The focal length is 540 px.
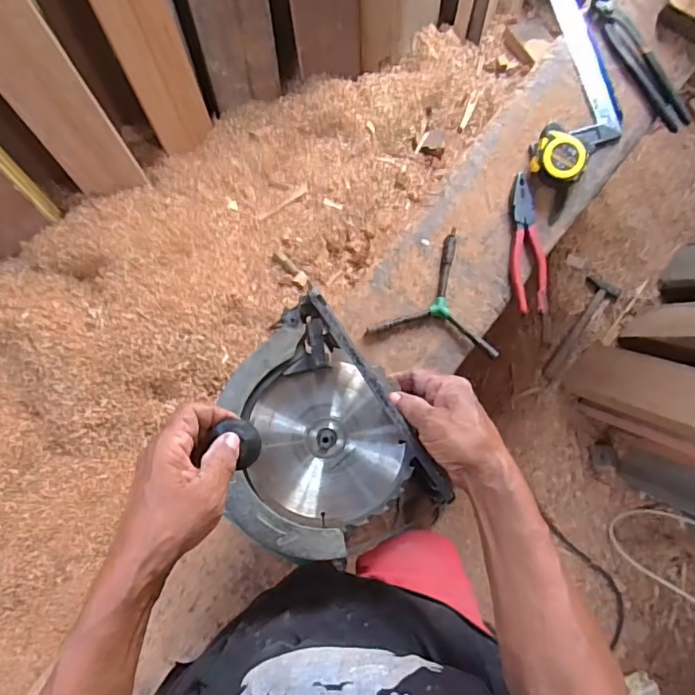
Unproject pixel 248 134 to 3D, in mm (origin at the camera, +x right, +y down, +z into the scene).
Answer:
(-187, -398, 1062)

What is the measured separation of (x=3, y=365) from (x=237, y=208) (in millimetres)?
476

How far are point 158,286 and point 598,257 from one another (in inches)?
42.34

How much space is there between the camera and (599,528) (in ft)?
4.212

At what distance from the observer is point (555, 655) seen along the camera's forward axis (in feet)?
1.239

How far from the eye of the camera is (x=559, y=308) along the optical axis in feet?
4.483

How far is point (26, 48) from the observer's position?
75.4cm

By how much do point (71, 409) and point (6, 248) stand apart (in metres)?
0.327

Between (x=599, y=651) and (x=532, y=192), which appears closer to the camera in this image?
(x=599, y=651)

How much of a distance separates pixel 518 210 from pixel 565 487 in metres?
0.830

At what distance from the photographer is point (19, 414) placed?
0.819m

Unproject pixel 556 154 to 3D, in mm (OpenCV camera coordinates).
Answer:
(274, -249, 731)

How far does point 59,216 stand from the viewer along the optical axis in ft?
3.076

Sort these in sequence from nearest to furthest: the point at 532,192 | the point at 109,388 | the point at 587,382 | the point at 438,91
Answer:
the point at 532,192 < the point at 109,388 < the point at 438,91 < the point at 587,382

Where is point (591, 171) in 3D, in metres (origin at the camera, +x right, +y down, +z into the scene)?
(0.341, -0.241, 0.775)

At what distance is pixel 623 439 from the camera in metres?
1.268

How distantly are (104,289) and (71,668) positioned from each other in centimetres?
65.0

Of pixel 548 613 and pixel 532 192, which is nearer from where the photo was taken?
pixel 548 613

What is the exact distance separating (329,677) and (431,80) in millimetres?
1115

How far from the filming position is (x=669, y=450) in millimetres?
1164

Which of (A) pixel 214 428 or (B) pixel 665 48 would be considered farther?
(B) pixel 665 48

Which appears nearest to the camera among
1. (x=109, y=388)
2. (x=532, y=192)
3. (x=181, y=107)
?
(x=532, y=192)

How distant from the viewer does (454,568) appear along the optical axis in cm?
70.7
